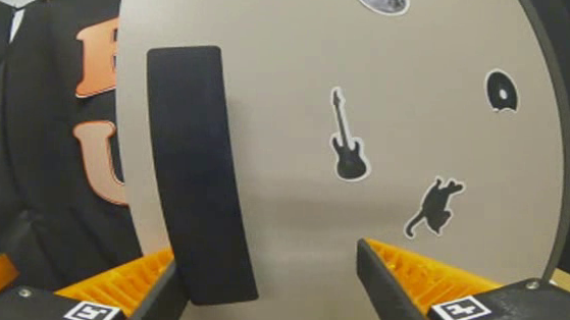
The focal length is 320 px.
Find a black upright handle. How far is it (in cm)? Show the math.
Position in the image: (197, 173)
Endpoints: (156, 182), (234, 170)
Size in the image = √((234 - 156)² + (182 - 170)²) = 79 px
True size ≈ 3.3 cm
Distance from the camera = focal length · true size / size in the image = 320 · 3.3 / 79 = 13.4 cm
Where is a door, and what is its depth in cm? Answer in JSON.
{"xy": [333, 154], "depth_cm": 18.0}
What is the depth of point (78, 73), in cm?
70.6
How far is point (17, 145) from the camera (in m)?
0.670
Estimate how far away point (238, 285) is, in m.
0.127
